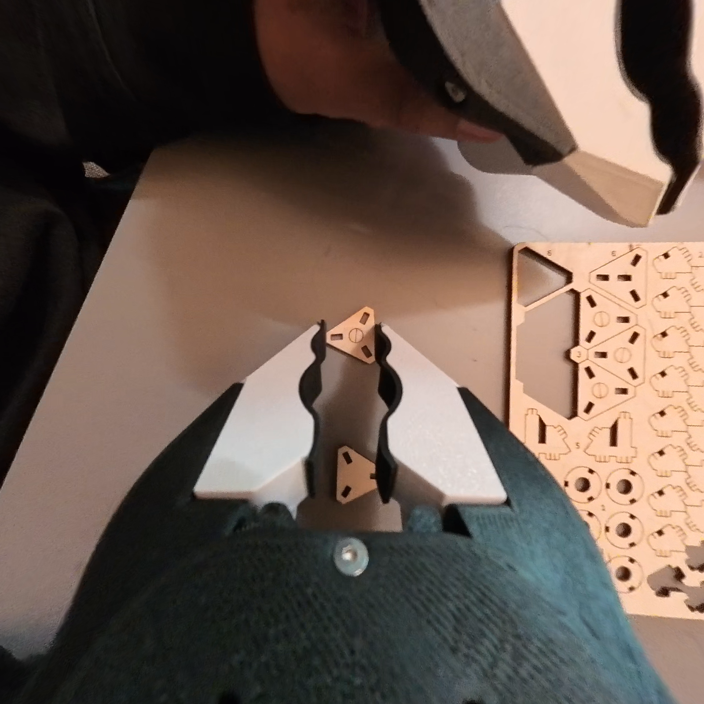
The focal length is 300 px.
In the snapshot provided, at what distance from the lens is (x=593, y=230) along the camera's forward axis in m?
0.15

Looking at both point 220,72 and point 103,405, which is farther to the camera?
point 103,405

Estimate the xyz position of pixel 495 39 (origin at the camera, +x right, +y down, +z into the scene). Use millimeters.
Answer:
(31, -67, 63)

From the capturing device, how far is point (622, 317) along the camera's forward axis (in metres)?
0.15

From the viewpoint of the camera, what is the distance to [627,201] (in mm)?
99

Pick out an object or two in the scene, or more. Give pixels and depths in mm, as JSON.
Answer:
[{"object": "dark sleeve", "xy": [132, 70], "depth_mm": 125}, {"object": "sheet", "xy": [608, 418], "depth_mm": 146}]

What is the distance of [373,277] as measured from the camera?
0.515 ft

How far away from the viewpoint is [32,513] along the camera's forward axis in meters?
0.17

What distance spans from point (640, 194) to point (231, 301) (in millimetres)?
175

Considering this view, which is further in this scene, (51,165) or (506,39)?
(51,165)

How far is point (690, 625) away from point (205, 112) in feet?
1.13

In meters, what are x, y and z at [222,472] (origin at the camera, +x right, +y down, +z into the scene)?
(-0.029, 0.027, 0.067)

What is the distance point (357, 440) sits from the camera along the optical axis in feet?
0.51

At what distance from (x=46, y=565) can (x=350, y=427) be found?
19.0 cm

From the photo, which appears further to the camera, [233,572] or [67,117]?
[67,117]

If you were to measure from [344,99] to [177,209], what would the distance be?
4.48 inches

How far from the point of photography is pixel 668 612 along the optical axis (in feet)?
0.47

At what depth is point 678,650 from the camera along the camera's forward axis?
0.474 feet
